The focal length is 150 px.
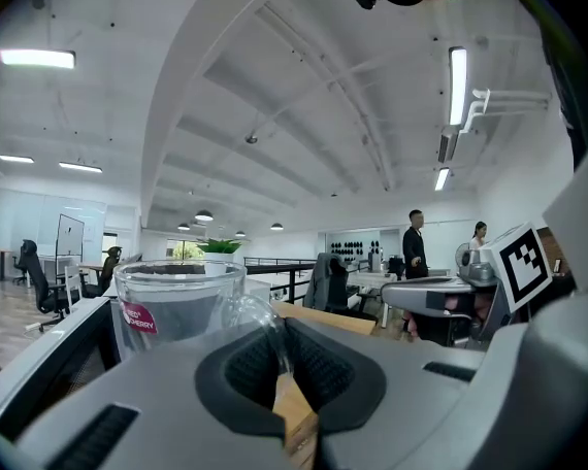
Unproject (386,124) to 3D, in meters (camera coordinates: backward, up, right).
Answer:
(-2.609, 2.278, 1.902)

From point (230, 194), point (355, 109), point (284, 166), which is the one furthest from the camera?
point (230, 194)

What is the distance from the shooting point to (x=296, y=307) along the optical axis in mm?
1071

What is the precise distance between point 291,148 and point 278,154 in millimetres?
409

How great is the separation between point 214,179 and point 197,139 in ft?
5.530

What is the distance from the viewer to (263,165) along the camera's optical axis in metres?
4.161

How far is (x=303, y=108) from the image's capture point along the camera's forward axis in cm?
249.1

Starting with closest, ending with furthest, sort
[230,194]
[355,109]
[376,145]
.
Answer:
1. [355,109]
2. [376,145]
3. [230,194]

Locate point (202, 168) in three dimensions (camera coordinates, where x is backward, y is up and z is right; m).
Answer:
(-4.053, 2.022, -2.686)

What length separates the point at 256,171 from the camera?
4674 millimetres

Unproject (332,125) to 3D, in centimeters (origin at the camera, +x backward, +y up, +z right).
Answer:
(-288.4, 229.7, 82.5)

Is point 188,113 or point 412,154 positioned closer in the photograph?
point 188,113

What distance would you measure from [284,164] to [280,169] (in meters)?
0.219

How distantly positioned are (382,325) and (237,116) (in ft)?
15.569

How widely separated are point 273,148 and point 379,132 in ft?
8.094

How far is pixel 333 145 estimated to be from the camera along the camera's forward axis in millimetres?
3560

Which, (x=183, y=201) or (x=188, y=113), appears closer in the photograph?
(x=188, y=113)

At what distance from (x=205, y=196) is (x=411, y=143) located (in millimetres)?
6471

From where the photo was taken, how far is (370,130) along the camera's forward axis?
274.7 centimetres

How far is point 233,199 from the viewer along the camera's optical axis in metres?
6.046

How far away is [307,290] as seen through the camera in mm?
1761

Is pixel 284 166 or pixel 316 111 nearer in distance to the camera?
pixel 316 111

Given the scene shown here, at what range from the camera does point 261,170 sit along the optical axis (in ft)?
15.179
